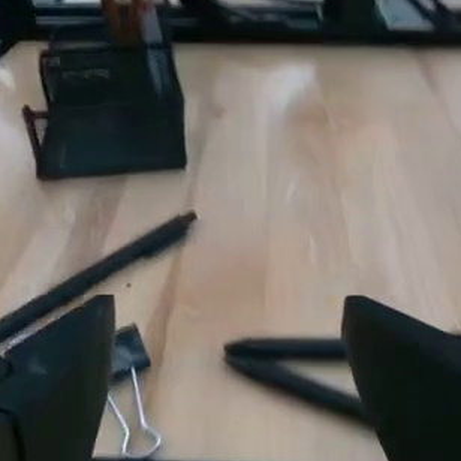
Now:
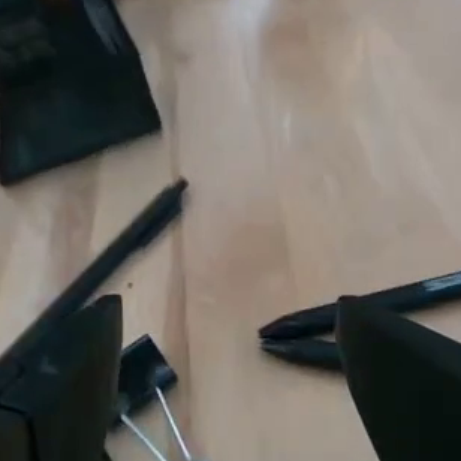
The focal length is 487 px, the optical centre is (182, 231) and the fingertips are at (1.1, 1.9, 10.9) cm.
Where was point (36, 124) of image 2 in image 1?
[78, 138]
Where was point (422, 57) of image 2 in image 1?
[415, 165]
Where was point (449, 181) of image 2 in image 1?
[408, 266]
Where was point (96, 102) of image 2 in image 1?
[136, 132]
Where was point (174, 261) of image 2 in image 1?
[170, 274]
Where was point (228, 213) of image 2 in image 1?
[223, 248]
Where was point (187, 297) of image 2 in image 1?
[174, 305]
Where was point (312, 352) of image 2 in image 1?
[262, 371]
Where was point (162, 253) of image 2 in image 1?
[161, 266]
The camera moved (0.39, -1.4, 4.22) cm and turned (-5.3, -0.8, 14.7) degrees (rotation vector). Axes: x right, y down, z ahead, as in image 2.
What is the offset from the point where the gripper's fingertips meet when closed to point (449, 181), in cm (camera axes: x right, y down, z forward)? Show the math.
Same point in image 1: (408, 266)
Lens distortion: small
Corrected for the turn = (408, 266) rotated by (5.3, 0.8, -14.7) degrees = (413, 162)
Shift in x = 413 - 449 = -36 px
Pixels from centre = 413 - 182 = 231 px
Depth = (focal length × move right - pixels from centre × move ahead) / shift = (487 × 0.39 - 231 × 4.22) / (-36) = (189.93 - 974.82) / (-36) = -784.89 / (-36) = 21.8 cm
Right of the camera ≈ 12.1 cm
Down from the camera ≈ -2.3 cm
From the fingertips = (right, down, depth) - fingertips = (12.1, -2.3, 21.8) - (1.1, 1.9, 10.9) = (11.0, -4.2, 10.9) cm
Is that point where the fingertips would close? no
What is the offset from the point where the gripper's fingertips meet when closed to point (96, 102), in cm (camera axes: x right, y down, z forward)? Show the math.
Same point in image 1: (136, 132)
Lens distortion: small
Corrected for the turn = (136, 132) rotated by (5.3, 0.8, -14.7) degrees = (112, 99)
Shift in x = 112 - 96 = 16 px
Pixels from centre = 112 - 182 = -70 px
Depth = (focal length × move right - pixels from centre × move ahead) / shift = (487 × 0.39 - (-70) × 4.22) / 16 = (189.93 - (-295.4)) / 16 = 485.33 / 16 = 30.3 cm
Right of the camera = (x - centre x) × depth / focal length = (96 - 182) × 30.3 / 487 = -5.4 cm
Down from the camera = (y - centre y) × depth / focal length = (102 - 231) × 30.3 / 487 = -8.0 cm
From the fingertips = (right, down, depth) - fingertips = (-5.4, -8.0, 30.3) - (1.1, 1.9, 10.9) = (-6.5, -9.9, 19.4) cm
Is that point where the fingertips would close? no
